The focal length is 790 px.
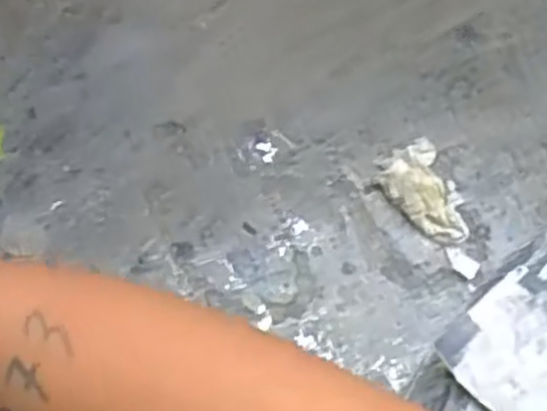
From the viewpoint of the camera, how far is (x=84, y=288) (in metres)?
0.297

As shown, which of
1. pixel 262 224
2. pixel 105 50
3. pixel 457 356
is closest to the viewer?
pixel 457 356

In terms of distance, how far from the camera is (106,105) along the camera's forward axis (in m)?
1.011

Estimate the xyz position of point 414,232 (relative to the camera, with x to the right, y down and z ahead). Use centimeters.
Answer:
(16.9, 3.2, 95.5)

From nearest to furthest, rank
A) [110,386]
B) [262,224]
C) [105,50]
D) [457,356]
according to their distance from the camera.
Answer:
1. [110,386]
2. [457,356]
3. [262,224]
4. [105,50]

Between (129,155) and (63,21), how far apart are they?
23.3 centimetres

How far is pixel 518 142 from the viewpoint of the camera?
105.1 cm

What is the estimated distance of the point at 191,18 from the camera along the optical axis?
1.091 meters

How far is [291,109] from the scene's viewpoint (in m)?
1.036

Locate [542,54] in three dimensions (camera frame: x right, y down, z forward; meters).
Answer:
(0.386, -0.217, 1.134)

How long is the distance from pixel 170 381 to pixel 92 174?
0.702m

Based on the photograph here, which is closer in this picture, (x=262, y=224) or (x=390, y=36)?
(x=262, y=224)

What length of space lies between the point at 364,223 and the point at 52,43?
0.482 meters

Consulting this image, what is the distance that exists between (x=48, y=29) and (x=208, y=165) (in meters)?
0.296

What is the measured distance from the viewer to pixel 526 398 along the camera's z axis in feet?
1.159

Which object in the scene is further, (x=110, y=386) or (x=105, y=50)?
(x=105, y=50)

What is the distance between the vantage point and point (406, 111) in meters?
1.043

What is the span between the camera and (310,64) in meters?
1.071

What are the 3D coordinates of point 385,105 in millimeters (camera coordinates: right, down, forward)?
(150, -134, 1050)

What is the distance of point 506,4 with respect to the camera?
3.726ft

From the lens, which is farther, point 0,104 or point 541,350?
point 0,104

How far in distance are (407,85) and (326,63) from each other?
0.374 ft

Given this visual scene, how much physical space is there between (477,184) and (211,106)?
1.164 feet
